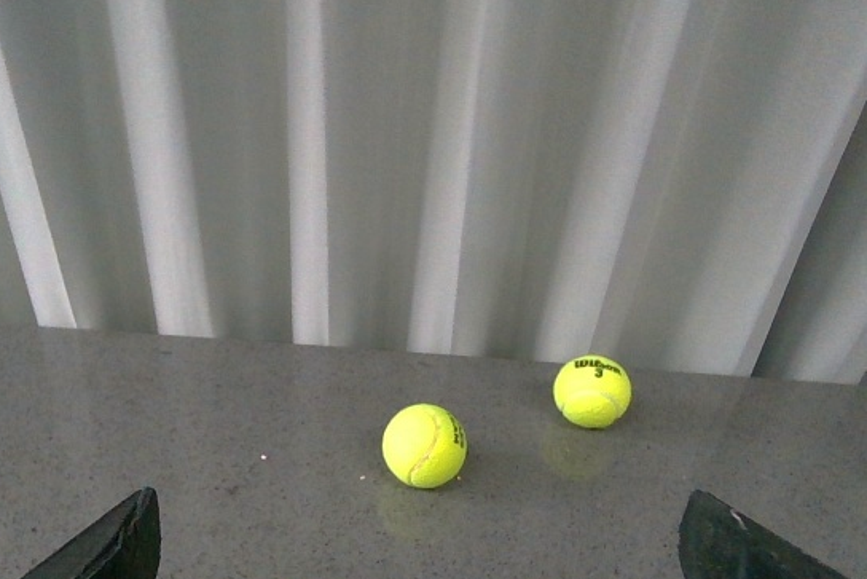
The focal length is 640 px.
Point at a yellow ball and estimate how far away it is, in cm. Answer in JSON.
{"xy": [592, 389], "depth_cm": 57.6}
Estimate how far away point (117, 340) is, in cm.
70.9
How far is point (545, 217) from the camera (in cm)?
64.8
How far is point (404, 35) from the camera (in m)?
0.561
